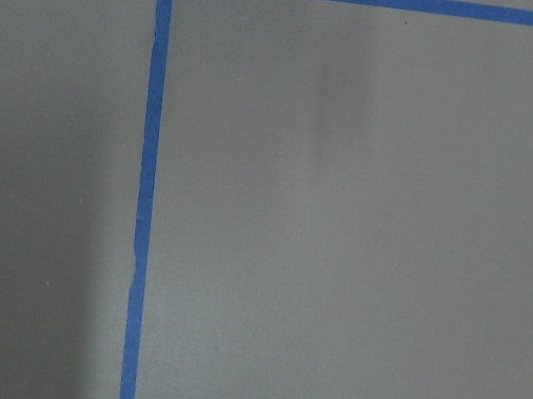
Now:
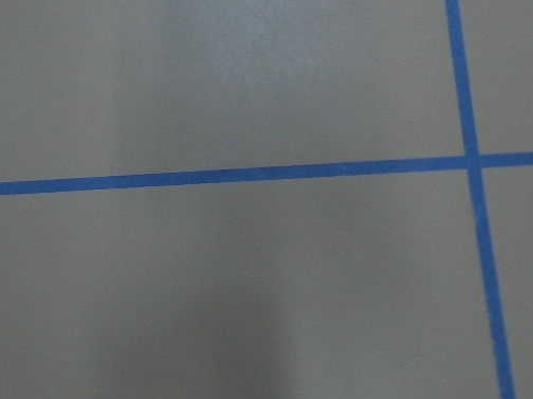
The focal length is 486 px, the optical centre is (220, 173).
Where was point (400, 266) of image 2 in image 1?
[65, 77]
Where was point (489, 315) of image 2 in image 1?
[148, 141]
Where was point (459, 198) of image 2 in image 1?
[144, 12]
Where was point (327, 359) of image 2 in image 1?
out of view
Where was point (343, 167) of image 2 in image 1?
out of view
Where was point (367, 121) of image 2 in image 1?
out of view
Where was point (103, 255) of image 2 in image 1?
out of view
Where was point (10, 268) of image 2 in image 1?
out of view
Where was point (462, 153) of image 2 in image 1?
out of view
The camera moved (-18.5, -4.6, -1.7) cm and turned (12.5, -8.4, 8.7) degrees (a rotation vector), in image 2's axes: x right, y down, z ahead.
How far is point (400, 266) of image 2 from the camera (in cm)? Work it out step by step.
Match in image 1: (65, 77)
Lens distortion: small
With the camera's turn undone = (65, 77) rotated by (-12.5, 8.4, -8.7) degrees = (138, 203)
Shift in x = 138 − 400 = -262 px
Pixels from centre = 138 − 220 = -82 px
Depth = (focal length × move right − pixels from centre × move ahead) ÷ shift = (486 × (-18.5) − (-82) × (-1.7)) ÷ (-262) = (-8991 − 139.4) ÷ (-262) = -9130.4 ÷ (-262) = 34.8 cm
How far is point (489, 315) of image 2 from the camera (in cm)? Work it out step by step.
Match in image 1: (148, 141)
Lens distortion: small
With the camera's turn undone = (148, 141) rotated by (-12.5, 8.4, -8.7) degrees = (223, 253)
Shift in x = 223 − 489 = -266 px
Pixels from centre = 223 − 220 = 3 px
Depth = (focal length × move right − pixels from centre × move ahead) ÷ shift = (486 × (-18.5) − 3 × (-1.7)) ÷ (-266) = (-8991 − (-5.1)) ÷ (-266) = -8985.9 ÷ (-266) = 33.8 cm
